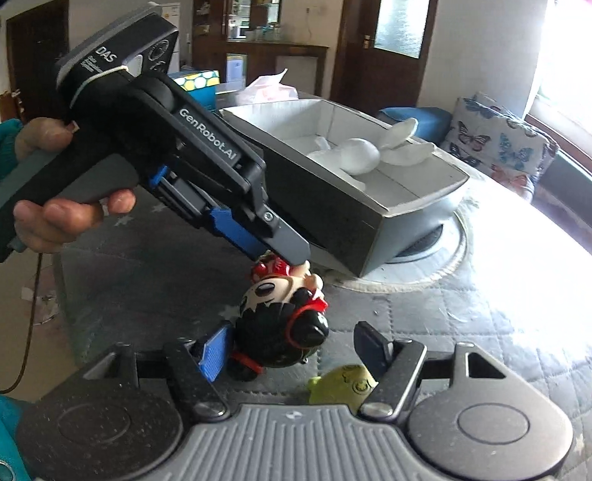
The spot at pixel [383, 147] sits 14 inches from the camera.
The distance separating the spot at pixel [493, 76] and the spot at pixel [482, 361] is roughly 81 inches.
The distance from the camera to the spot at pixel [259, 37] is 90 inches.
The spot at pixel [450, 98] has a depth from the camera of 63 inches.
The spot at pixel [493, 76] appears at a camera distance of 50 inches.
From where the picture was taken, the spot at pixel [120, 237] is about 10 inches away.
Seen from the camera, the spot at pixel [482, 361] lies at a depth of 3 inches.
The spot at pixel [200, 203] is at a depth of 8 inches.
